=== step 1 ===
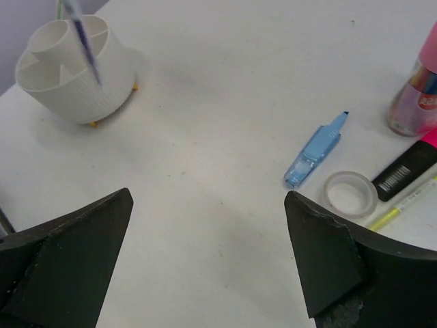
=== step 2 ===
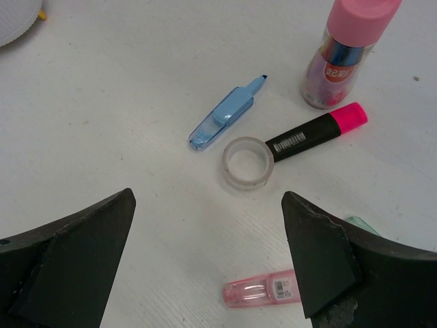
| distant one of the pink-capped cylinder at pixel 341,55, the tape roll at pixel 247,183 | the tape roll |
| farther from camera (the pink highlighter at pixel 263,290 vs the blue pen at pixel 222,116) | the blue pen |
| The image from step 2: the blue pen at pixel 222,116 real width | 26 mm |
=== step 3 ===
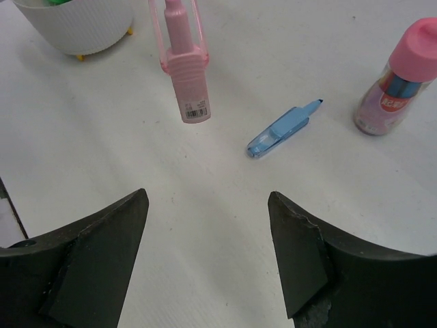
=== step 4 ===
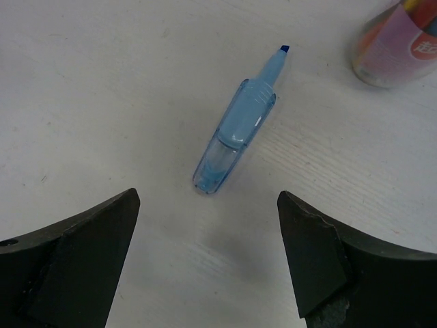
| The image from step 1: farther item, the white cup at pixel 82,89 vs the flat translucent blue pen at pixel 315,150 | the white cup |
